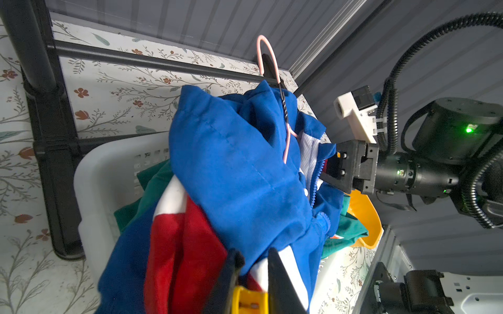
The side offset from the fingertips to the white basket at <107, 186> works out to 5 in left.
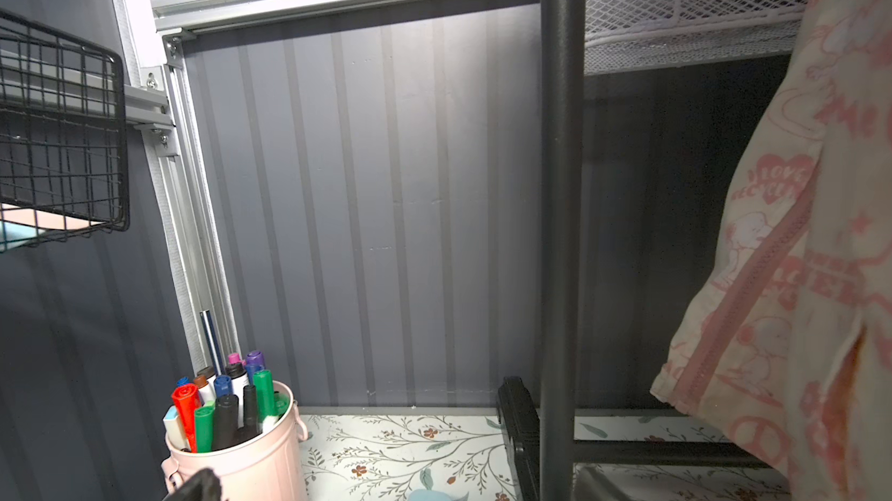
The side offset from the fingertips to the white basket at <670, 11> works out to 8 in right.
